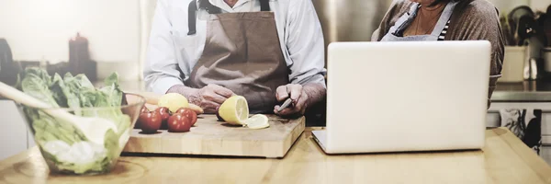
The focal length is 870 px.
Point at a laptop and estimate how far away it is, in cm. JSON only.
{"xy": [406, 96], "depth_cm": 180.6}
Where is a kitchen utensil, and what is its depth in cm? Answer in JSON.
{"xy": [222, 139], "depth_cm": 184.3}
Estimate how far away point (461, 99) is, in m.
1.838
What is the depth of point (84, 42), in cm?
273.1
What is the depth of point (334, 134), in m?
1.815
